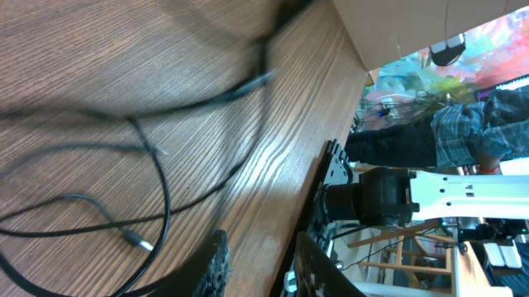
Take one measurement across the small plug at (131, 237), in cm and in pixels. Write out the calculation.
Physical size ≈ 3.4 cm
Opposite edges: (122, 230), (149, 250)
Apparent size = √((149 - 122)² + (250 - 230)²) = 34 px
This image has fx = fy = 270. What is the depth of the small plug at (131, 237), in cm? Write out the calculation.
Distance from the camera = focal length × physical size / apparent size = 270 × 3.4 / 34 = 27.0 cm
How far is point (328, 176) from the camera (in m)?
0.496
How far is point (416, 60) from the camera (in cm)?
219.4
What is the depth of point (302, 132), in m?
0.513
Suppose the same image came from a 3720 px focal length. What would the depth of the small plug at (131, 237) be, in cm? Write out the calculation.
Distance from the camera = focal length × physical size / apparent size = 3720 × 3.4 / 34 = 372.0 cm
